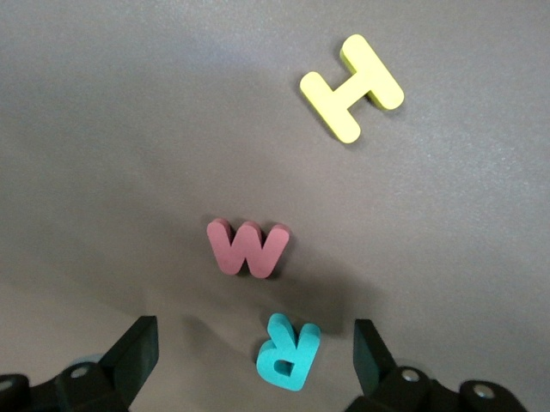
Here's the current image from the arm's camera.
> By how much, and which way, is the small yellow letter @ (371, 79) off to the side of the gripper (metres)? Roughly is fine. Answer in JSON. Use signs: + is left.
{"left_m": -0.05}
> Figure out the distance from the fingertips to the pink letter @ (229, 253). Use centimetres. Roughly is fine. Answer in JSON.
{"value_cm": 5}
